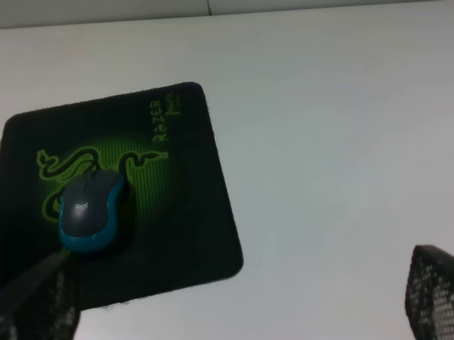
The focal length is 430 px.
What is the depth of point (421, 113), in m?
0.477
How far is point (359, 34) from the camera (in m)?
0.573
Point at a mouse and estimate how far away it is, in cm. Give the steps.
Position in the image: (93, 196)
Edge pixels: (83, 253), (99, 170)
Size in pixels = √((99 − 83)² + (253 − 170)²) = 85 px
Real size ≈ 8.7 cm
Depth = focal length × real size / size in pixels = 430 × 8.7 / 85 = 44.0 cm
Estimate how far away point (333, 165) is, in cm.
44.5
